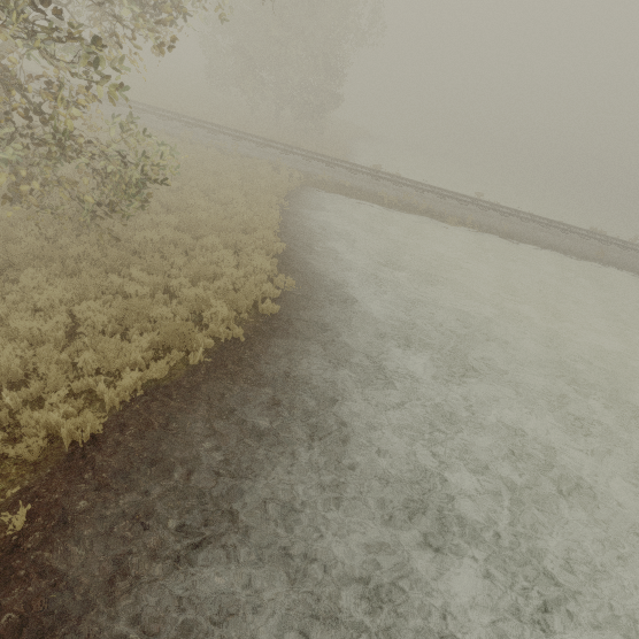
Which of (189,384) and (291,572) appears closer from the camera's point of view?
(291,572)

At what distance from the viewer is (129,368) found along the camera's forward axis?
23.2 feet

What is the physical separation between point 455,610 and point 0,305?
30.2 ft

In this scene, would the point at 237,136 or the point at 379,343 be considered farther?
the point at 237,136

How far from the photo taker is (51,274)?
8495 millimetres

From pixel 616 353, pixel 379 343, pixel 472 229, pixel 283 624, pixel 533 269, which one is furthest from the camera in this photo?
pixel 472 229

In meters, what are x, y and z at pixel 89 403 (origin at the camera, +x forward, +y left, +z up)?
(6.29, 3.82, -1.41)

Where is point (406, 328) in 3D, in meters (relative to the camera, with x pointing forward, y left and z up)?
(10.76, -2.58, -0.26)

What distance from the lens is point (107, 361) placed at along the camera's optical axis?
22.0 ft

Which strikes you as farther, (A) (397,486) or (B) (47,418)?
(A) (397,486)

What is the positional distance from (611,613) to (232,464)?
6.41 meters

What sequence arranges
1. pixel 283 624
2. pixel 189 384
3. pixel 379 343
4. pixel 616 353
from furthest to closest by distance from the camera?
pixel 616 353
pixel 379 343
pixel 189 384
pixel 283 624

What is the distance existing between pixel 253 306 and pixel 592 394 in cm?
1011

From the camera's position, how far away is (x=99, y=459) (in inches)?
220

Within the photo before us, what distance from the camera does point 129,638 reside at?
161 inches

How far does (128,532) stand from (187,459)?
1.23 meters

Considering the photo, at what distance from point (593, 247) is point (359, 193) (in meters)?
15.1

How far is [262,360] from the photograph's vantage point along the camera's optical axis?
8.12m

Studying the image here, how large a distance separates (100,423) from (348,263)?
941 cm

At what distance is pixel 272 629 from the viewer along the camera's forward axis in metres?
4.45

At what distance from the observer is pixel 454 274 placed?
50.9 feet

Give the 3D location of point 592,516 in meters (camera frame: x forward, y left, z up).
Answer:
(6.91, -5.34, -3.85)

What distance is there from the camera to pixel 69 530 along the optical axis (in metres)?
4.78
